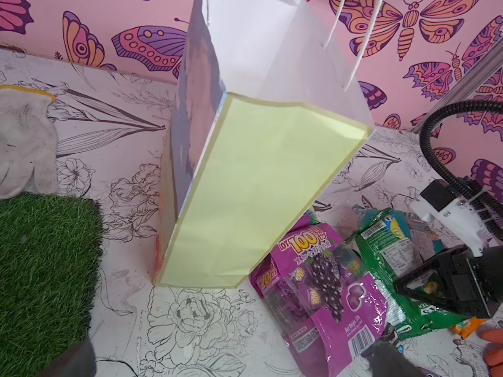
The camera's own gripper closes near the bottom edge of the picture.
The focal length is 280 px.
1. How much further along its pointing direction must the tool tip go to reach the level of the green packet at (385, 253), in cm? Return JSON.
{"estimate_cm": 26.7}
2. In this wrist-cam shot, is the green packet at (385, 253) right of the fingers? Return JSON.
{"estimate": true}
